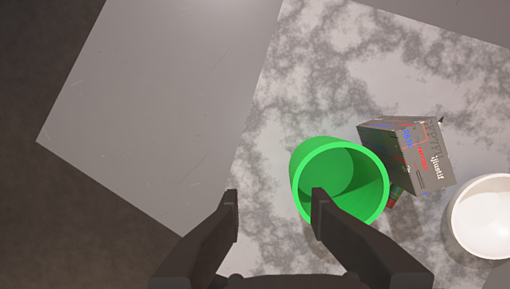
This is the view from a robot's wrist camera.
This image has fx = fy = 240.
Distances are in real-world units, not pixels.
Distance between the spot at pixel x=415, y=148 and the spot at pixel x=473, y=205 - 18 centimetres
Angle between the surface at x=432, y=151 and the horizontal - 0 degrees
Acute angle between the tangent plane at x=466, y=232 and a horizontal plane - 41 degrees
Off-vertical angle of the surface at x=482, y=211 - 90 degrees
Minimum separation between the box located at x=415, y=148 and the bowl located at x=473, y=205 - 6 centimetres
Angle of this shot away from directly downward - 8 degrees
